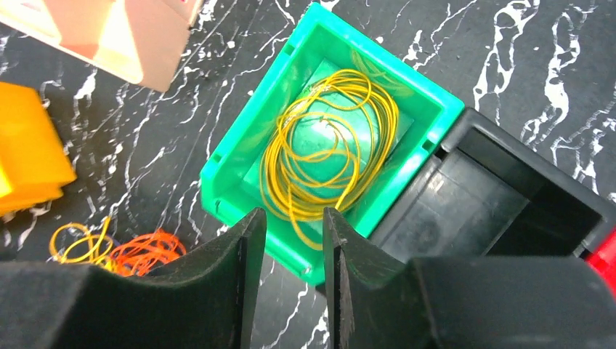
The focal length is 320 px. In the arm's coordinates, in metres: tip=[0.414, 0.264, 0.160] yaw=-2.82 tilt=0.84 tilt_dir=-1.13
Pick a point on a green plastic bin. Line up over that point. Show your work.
Green plastic bin: pixel (326, 47)
Spot straight below the gripper: (318, 190)
Error right in the image ~ 0.010 m
Error up in the image ~ 0.114 m
Image right, in the arm's axes = (cos(yaw), sin(yaw)) = (cos(-2.82), sin(-2.82)) = (-0.949, -0.316)
Image up, in the arm's axes = (-sin(yaw), cos(yaw)) = (0.316, -0.949)
Move = error right * image right + error up * image up = 0.010 * (-0.949, -0.316) + 0.114 * (0.316, -0.949) = (0.027, -0.111) m
New position = tip + move = (0.414, 0.264) + (0.027, -0.111) = (0.441, 0.153) m
Distance to move = sqrt(0.027**2 + (-0.111)**2) = 0.114 m
Lined up to begin with (within 0.02 m)? 0.114 >= 0.02, so no
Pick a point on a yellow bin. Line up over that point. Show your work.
Yellow bin: pixel (37, 171)
Spot straight below the gripper: (318, 190)
Error right in the image ~ -0.250 m
Error up in the image ~ 0.020 m
Image right, in the arm's axes = (cos(yaw), sin(yaw)) = (cos(-2.82), sin(-2.82)) = (-0.949, -0.316)
Image up, in the arm's axes = (-sin(yaw), cos(yaw)) = (0.316, -0.949)
Move = error right * image right + error up * image up = -0.250 * (-0.949, -0.316) + 0.020 * (0.316, -0.949) = (0.244, 0.060) m
New position = tip + move = (0.414, 0.264) + (0.244, 0.060) = (0.658, 0.324) m
Distance to move = sqrt(0.244**2 + 0.060**2) = 0.251 m
Lined up to begin with (within 0.02 m)? 0.251 >= 0.02, so no
